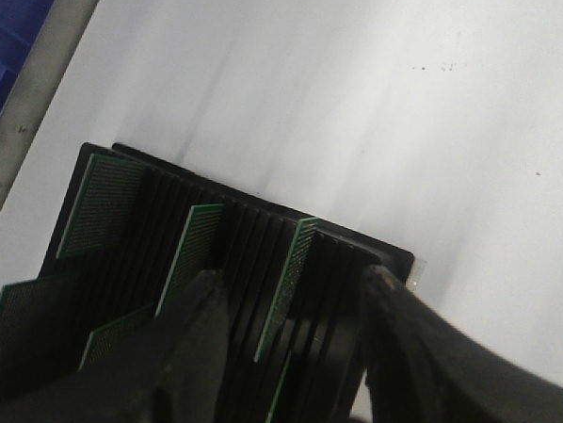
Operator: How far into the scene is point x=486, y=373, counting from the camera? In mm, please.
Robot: 73
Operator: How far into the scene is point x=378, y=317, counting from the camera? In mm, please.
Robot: 106
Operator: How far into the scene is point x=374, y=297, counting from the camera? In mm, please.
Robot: 110
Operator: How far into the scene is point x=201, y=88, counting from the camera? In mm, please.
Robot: 374
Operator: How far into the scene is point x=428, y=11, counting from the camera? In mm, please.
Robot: 301
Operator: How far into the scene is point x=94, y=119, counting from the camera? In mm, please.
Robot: 421
